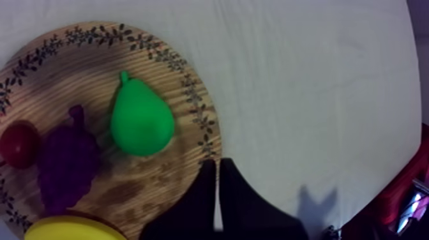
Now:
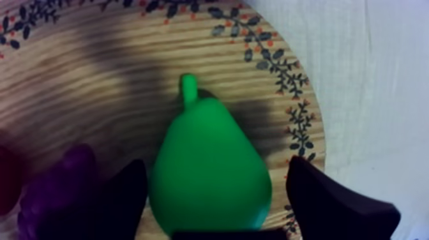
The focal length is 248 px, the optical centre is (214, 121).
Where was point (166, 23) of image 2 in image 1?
[109, 48]
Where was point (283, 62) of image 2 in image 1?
[169, 55]
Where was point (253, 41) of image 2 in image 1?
[151, 48]
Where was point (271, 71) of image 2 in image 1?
[164, 61]
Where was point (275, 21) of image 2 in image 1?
[163, 37]
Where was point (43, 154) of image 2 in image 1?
[50, 130]
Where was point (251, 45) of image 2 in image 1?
[151, 50]
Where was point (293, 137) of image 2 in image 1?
[187, 95]
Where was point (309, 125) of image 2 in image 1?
[195, 86]
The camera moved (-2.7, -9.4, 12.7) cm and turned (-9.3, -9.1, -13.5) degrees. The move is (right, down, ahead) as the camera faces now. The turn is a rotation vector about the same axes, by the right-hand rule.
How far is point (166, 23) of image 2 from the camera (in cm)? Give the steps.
In image 1: (109, 48)
Lens distortion: too large to triangulate
Estimated depth ≈ 12.6 cm
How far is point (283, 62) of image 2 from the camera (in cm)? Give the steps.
In image 1: (169, 55)
Lens distortion: small
Without the rotation = (169, 55) rotated by (9.3, 9.1, 13.5) degrees = (229, 6)
Parallax in y = 6 - 62 = -56 px
Pixels from centre = 6 - 121 = -115 px
Depth = (focal length × move down - pixels from centre × move ahead) / parallax = (248 × (-9.4) - (-115) × 12.7) / (-56) = (-2331.2 - (-1460.5)) / (-56) = -870.7 / (-56) = 15.5 cm
